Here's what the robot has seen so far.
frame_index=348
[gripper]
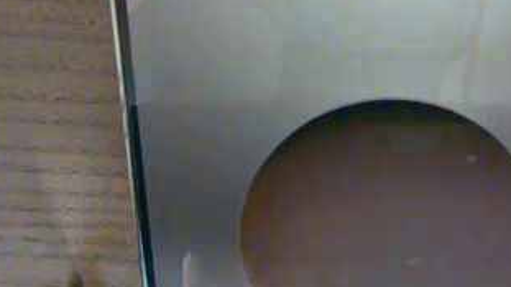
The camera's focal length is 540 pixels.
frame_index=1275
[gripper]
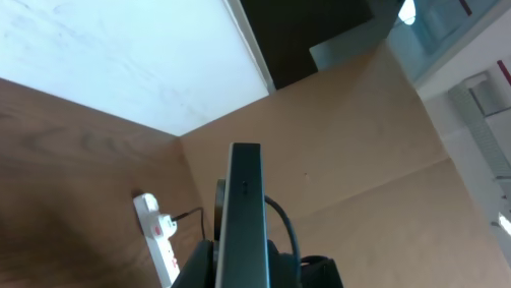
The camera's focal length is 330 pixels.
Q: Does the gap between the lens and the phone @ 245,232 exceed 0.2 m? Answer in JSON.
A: {"answer": false}
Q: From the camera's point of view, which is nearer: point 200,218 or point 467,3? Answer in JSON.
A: {"answer": "point 200,218"}
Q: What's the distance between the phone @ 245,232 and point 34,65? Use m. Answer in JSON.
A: {"answer_m": 0.559}
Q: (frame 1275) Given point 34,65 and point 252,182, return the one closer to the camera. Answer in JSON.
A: {"answer": "point 252,182"}
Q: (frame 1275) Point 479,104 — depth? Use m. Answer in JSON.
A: {"answer_m": 2.795}
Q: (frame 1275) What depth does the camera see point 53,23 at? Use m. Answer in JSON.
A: {"answer_m": 0.430}
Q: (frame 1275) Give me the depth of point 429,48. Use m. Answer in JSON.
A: {"answer_m": 2.997}
